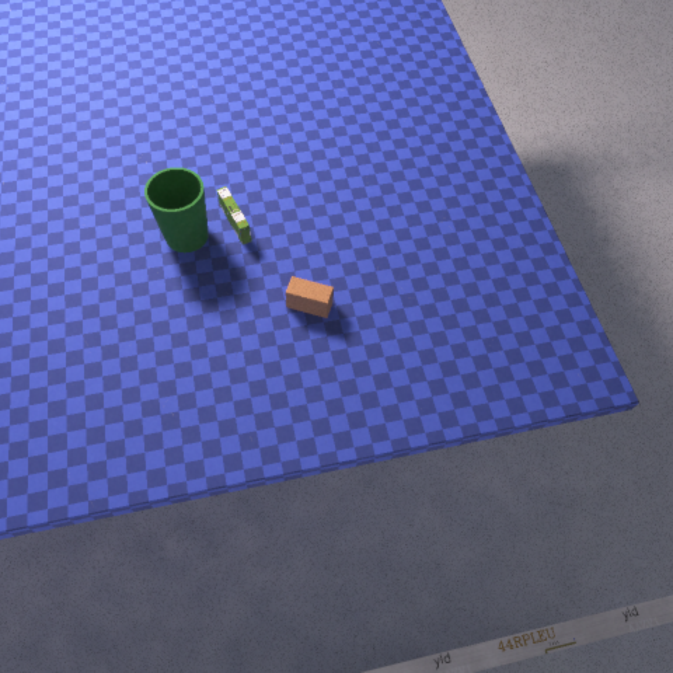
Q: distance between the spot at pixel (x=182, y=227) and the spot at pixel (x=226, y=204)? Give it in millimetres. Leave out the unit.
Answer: 96
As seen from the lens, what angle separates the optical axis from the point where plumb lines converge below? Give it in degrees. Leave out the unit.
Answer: 29
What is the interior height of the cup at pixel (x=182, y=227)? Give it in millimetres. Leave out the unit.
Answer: 107
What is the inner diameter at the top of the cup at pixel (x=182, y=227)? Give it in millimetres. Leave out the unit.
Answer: 79
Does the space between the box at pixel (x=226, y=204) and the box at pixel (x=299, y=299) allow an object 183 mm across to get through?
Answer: no
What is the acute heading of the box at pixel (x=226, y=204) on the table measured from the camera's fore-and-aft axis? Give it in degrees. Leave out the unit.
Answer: 32
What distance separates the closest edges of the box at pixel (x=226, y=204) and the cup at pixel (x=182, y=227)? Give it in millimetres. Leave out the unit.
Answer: 34
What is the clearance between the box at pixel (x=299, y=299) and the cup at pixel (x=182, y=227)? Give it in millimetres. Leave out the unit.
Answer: 168
